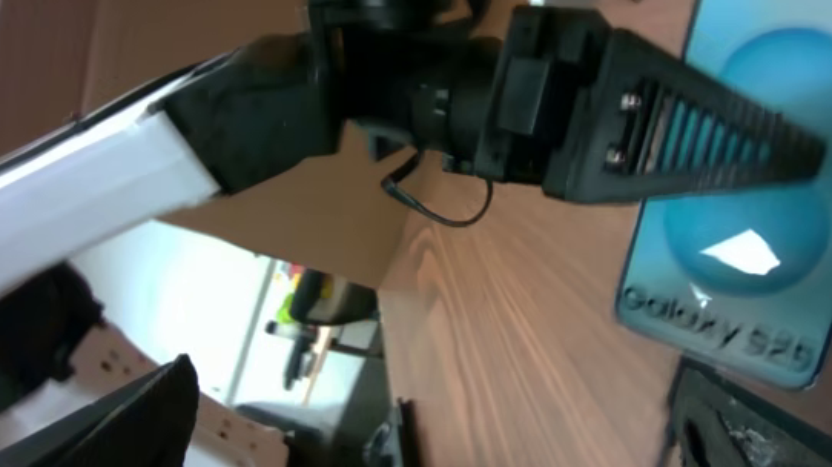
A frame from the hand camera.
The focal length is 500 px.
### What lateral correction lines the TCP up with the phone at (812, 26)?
Around 4.9 in right.

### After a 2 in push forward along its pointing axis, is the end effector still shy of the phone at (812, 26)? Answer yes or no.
Yes

